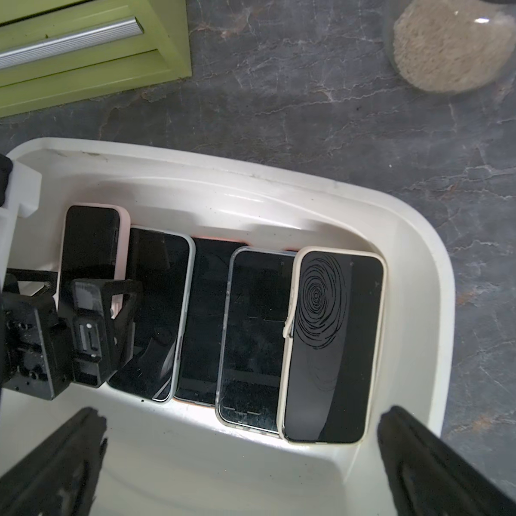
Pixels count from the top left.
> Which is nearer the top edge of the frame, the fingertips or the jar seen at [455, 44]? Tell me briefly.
The jar seen at [455, 44] is closer to the top edge than the fingertips.
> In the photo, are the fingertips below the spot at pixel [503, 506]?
No.
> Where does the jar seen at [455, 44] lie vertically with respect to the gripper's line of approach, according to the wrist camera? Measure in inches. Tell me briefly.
Should be 4.9 inches up.
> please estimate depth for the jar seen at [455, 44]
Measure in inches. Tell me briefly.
About 8.7 inches.
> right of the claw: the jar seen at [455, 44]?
yes
